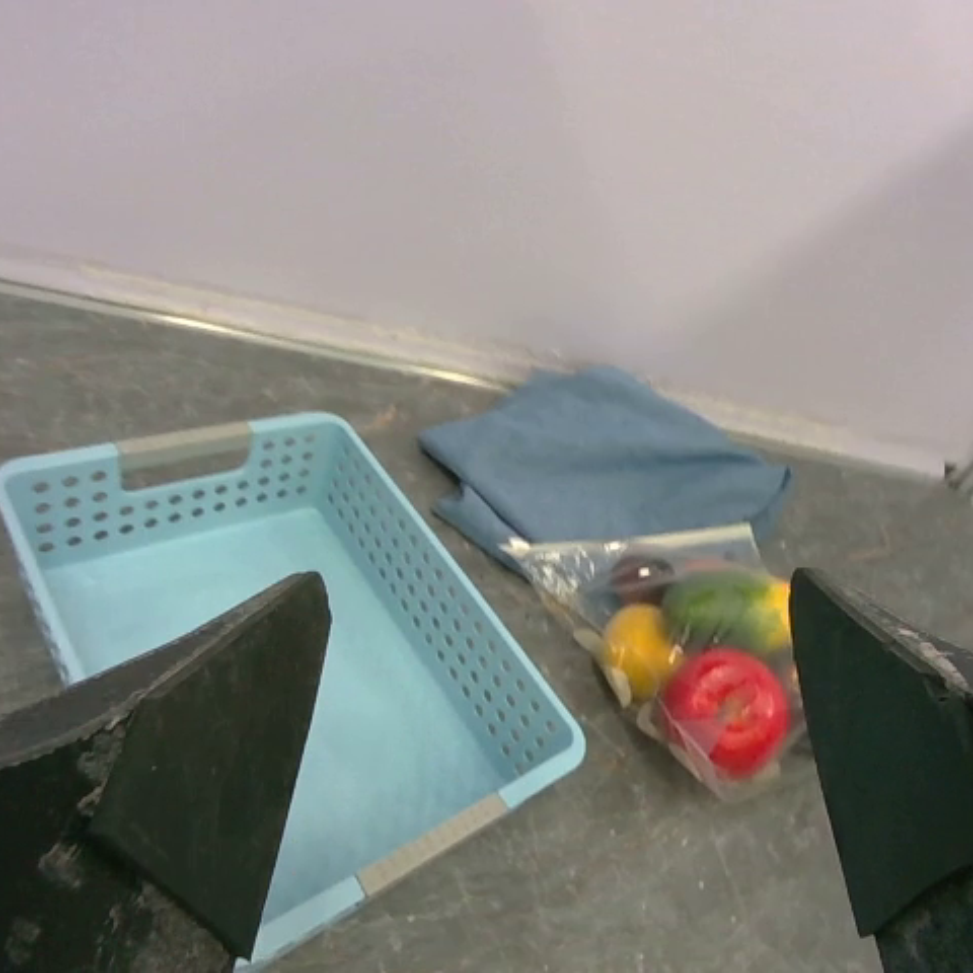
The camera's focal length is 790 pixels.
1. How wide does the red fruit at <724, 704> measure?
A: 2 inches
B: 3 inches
B
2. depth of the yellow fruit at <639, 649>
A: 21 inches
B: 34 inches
A
